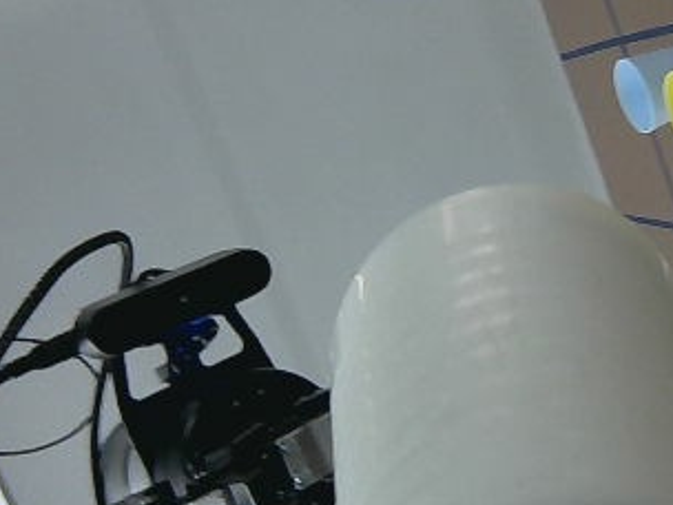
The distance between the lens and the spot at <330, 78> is 2.386 m.
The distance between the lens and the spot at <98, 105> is 2.354 m.
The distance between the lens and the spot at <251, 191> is 2.403 m.
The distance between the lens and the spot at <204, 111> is 2.375 m.
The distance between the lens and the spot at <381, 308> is 0.174 m.
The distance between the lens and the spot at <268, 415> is 0.431 m.
